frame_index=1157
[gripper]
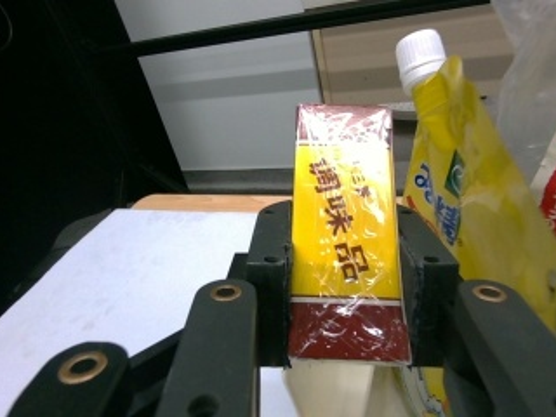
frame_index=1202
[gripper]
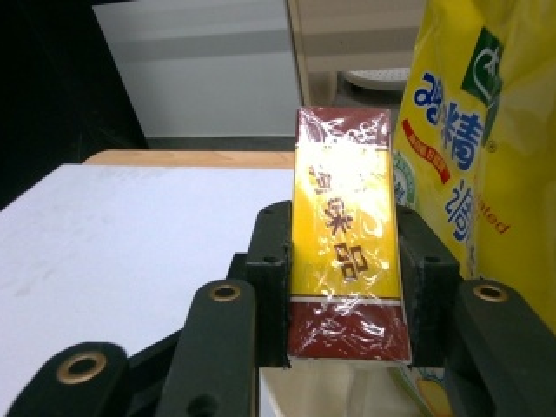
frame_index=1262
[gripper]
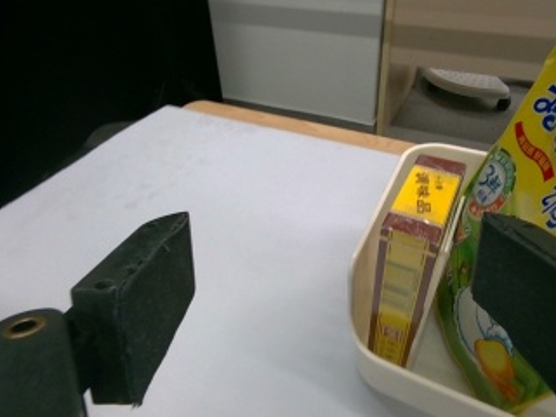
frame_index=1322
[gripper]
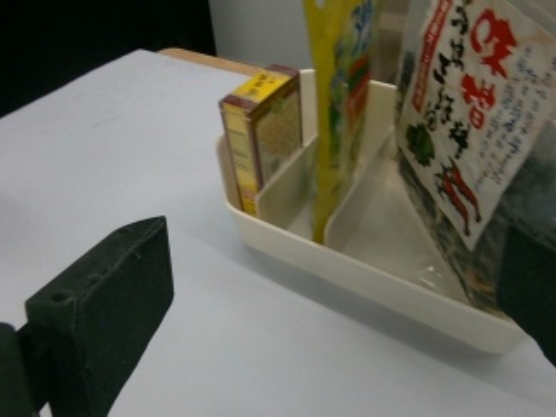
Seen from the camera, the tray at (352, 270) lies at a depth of 23.7 cm.
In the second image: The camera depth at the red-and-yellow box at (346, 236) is 9.0 cm.
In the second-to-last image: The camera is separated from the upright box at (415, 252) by 14.8 cm.
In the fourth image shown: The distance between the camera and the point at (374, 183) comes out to 32.3 cm.
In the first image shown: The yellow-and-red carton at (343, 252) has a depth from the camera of 8.8 cm.
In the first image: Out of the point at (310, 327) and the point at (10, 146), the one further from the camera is the point at (10, 146).
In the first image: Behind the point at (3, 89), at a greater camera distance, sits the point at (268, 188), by 44.5 cm.
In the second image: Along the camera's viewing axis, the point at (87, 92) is 130.5 cm out.
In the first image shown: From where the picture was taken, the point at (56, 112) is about 134.7 cm away.
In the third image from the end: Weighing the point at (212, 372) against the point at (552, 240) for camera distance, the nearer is the point at (212, 372).
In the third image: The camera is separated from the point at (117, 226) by 35.5 cm.
